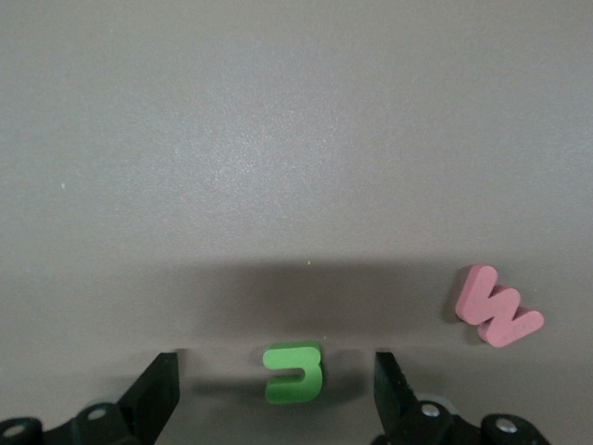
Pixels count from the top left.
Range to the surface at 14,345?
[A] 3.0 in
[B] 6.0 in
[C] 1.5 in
B
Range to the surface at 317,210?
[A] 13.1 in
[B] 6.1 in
B
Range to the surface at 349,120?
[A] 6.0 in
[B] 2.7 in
A
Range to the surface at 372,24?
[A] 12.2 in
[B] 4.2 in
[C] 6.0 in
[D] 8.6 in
C
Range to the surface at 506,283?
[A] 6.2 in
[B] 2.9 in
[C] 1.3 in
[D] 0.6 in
A
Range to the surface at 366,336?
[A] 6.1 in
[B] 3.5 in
A
